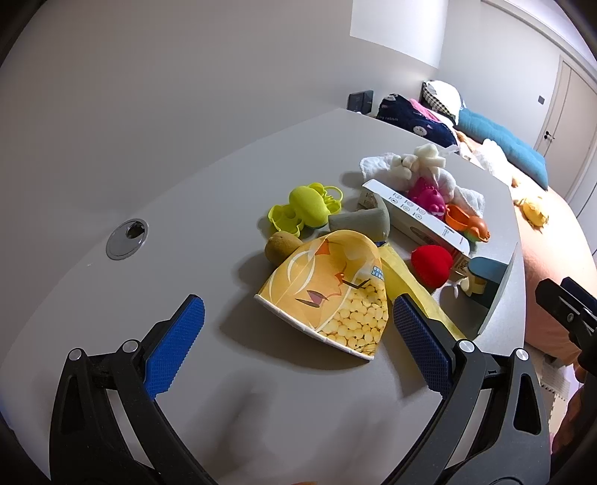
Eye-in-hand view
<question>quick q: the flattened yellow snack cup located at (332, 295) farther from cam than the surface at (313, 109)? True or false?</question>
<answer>False.</answer>
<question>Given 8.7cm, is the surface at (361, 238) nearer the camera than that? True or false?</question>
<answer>False.</answer>
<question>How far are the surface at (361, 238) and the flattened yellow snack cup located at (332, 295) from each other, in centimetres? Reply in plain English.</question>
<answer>As the crow flies, the surface at (361, 238) to the flattened yellow snack cup located at (332, 295) is 4.8cm.</answer>
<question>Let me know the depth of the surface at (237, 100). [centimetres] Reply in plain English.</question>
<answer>From the viewpoint of this photo, the surface at (237, 100) is 29.4cm away.</answer>
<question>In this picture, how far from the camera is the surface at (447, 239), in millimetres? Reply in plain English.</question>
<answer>The estimated depth of the surface at (447, 239) from the camera is 209mm.</answer>
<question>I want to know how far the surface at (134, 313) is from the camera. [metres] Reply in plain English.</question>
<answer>The surface at (134, 313) lies at roughly 0.162m from the camera.</answer>
